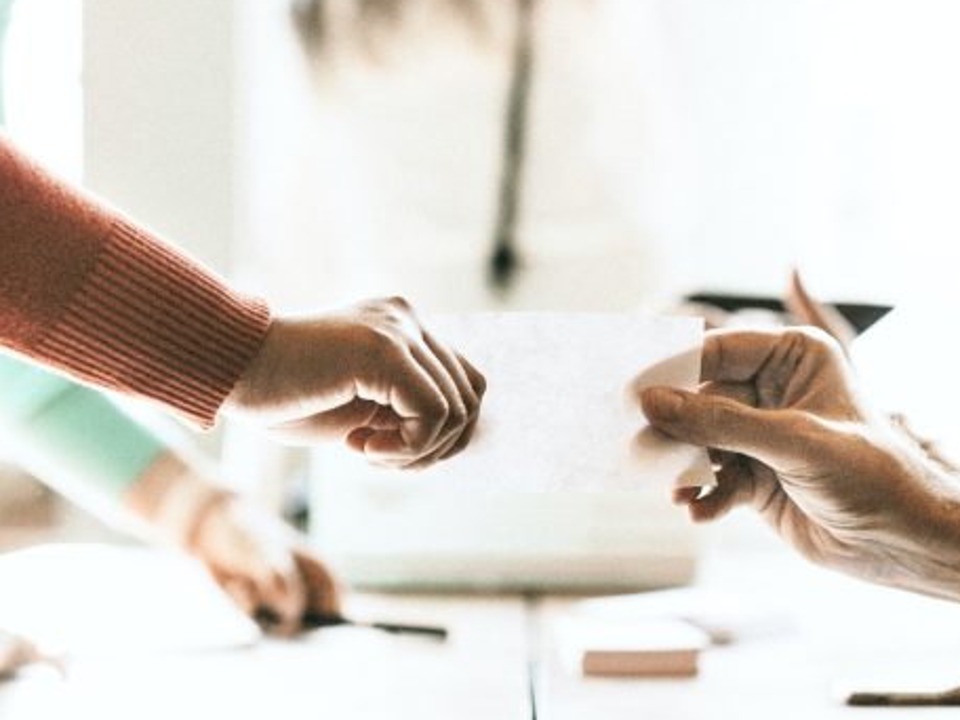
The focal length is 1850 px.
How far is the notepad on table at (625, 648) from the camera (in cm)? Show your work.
Opposite edges: (560, 641), (710, 645)
Physical size ≈ 11.7 cm
Size in the image = √((710 − 560)² + (645 − 641)²) = 150 px
Distance = focal length × physical size / size in the image = 1850 × 11.7 / 150 = 144.3 cm
